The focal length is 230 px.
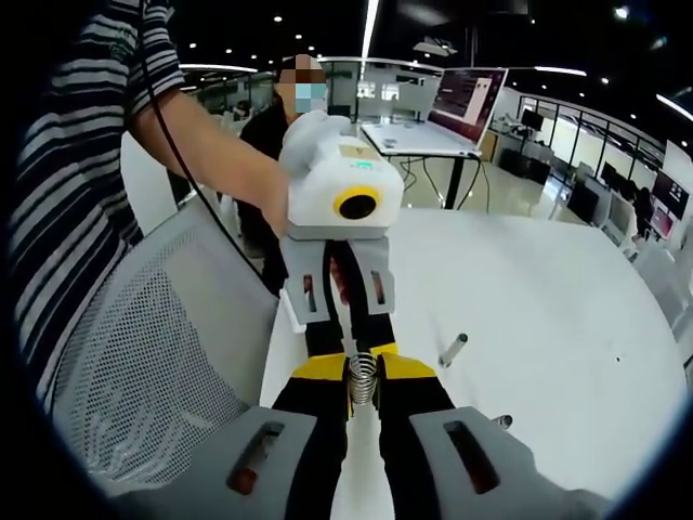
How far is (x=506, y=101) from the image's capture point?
365.3cm

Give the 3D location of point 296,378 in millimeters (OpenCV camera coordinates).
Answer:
(-24, 49, 80)

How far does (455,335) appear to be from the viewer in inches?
10.43

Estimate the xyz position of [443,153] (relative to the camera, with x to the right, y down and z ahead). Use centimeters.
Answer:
(20.2, -23.5, 46.3)

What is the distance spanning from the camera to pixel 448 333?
0.268 metres

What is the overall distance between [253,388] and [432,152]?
0.544m

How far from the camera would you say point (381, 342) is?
0.490ft

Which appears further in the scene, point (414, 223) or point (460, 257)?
point (414, 223)

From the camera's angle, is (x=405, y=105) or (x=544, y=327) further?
(x=405, y=105)

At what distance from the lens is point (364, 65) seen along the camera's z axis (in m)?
3.941

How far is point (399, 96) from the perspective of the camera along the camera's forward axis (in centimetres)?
424.7

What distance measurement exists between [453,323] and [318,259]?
21.7 cm

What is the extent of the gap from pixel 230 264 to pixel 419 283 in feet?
0.871

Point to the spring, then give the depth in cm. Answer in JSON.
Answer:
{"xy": [362, 379], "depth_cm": 10.8}

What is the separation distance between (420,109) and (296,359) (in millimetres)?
5545

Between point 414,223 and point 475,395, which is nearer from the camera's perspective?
point 475,395

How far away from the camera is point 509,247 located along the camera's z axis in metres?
0.423

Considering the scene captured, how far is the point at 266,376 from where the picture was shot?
0.709 feet
